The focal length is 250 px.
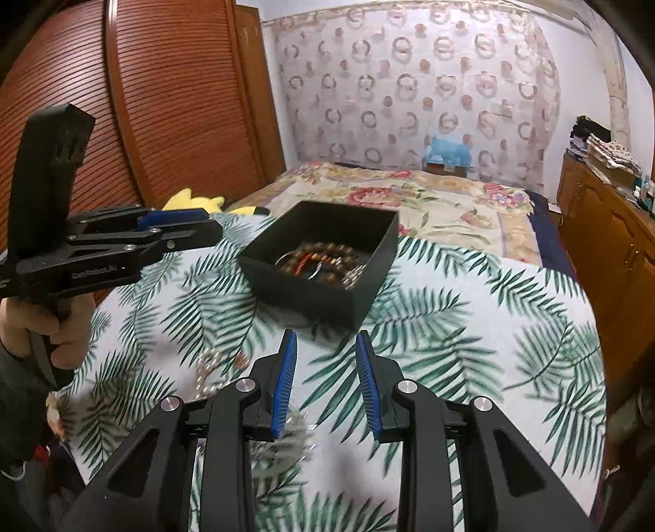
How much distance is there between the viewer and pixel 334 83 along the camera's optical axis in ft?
5.327

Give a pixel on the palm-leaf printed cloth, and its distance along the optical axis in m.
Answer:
[471, 327], 0.201 m

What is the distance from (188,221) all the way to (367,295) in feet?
0.522

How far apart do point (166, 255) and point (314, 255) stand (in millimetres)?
287

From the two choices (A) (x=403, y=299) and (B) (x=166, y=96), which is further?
(B) (x=166, y=96)

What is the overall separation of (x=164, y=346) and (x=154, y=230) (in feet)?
0.567

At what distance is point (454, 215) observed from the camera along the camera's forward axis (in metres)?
0.898

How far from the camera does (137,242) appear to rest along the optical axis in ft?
0.355

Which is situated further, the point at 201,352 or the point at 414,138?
the point at 414,138

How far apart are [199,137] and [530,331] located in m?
1.284

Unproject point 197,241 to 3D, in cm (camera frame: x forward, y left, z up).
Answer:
(14.8, 8.4, 2.2)

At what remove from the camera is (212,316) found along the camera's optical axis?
0.854ft

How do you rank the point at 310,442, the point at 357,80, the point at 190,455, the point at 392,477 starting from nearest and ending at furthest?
the point at 190,455 < the point at 392,477 < the point at 310,442 < the point at 357,80

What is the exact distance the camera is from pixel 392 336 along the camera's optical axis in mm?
211

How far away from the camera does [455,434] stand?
6.3 cm

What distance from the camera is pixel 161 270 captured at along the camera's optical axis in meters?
0.350

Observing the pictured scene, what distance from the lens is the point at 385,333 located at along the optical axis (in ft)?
0.705

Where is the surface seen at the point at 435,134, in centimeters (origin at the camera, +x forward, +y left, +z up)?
(158.7, -83.8, 108.9)
